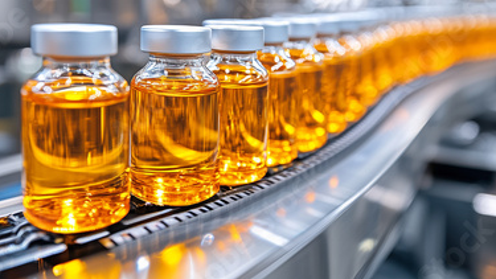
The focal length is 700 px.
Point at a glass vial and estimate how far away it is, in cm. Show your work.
Position in the image: (74, 130)
Edge pixels: (72, 233), (74, 24)
Span in the image = sqrt((74 - 72)^2 + (233 - 24)^2) = 209 px
Physical span: about 5.2 cm
Distance = focal length * physical span / span in the image = 700 * 5.2 / 209 = 17.4 cm
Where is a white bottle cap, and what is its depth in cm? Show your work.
Position in the image: (74, 40)
Edge pixels: (31, 40), (117, 41)
Span in the image = sqrt((117 - 31)^2 + (41 - 40)^2) = 86 px
Physical span: about 2.0 cm
Distance = focal length * physical span / span in the image = 700 * 2.0 / 86 = 16.3 cm
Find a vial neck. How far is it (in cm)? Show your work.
Position in the image: (77, 62)
Edge pixels: (42, 62), (110, 62)
Span in the image = 110 - 42 = 68 px
Physical span: about 1.7 cm
Distance = focal length * physical span / span in the image = 700 * 1.7 / 68 = 17.5 cm
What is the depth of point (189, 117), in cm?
19.2
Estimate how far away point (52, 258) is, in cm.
16.1
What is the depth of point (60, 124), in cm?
17.4
